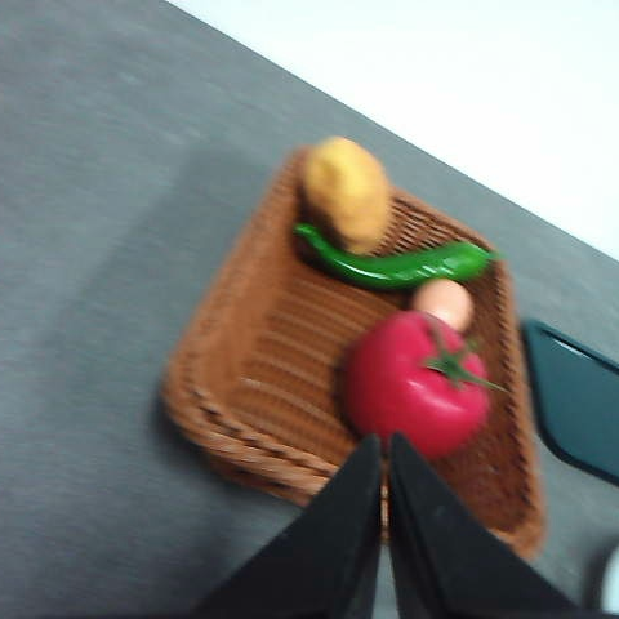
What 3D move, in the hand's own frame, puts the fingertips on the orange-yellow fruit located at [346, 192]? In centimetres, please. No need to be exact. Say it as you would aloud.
three centimetres left, one centimetre up, twenty-eight centimetres forward
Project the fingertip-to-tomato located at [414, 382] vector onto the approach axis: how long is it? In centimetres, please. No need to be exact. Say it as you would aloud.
sixteen centimetres
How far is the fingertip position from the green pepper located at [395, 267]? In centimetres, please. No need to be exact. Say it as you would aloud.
thirty-two centimetres
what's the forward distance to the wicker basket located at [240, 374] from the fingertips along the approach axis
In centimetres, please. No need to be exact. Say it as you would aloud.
nineteen centimetres
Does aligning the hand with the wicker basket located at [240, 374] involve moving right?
no
